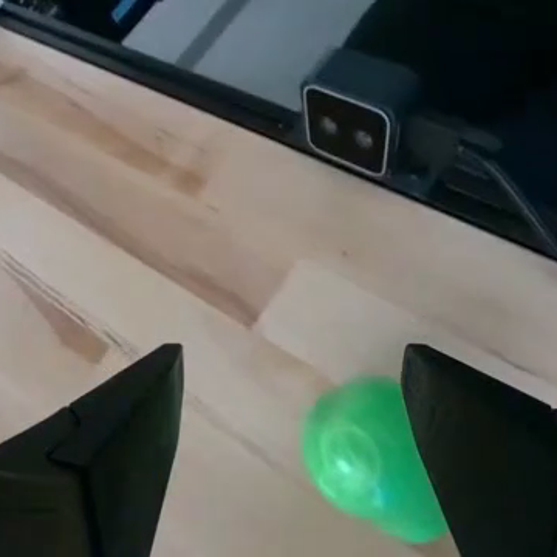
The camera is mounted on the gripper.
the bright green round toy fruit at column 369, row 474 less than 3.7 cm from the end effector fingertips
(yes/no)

No

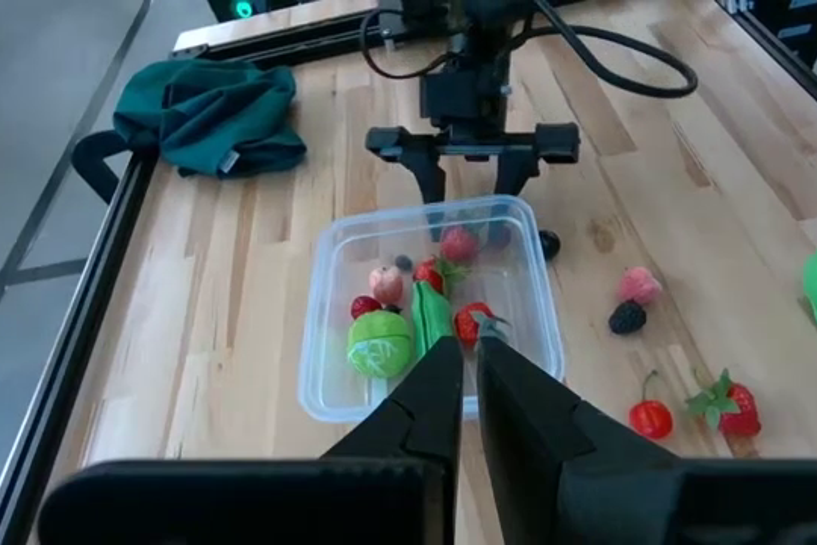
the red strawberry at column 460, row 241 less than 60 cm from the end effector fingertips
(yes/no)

Yes

